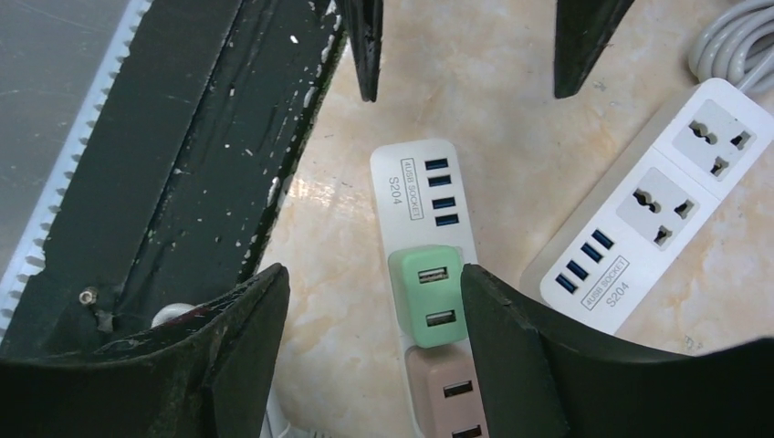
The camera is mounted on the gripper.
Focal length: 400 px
Mirror the photo across its vertical centre line. From the white power strip @ (x=611, y=251), which way is the green USB plug now, left or right? right
Treating the picture as a map oriented with north at the top, which is further south: the green USB plug or the small white socket strip @ (x=414, y=168)? the green USB plug
A bar sliding in from the right side of the image would reach which one last, the white power strip @ (x=611, y=251) or the green USB plug? the green USB plug
Treating the picture as a map oriented with south at the top, which is further south: the green USB plug or the small white socket strip @ (x=414, y=168)? the small white socket strip
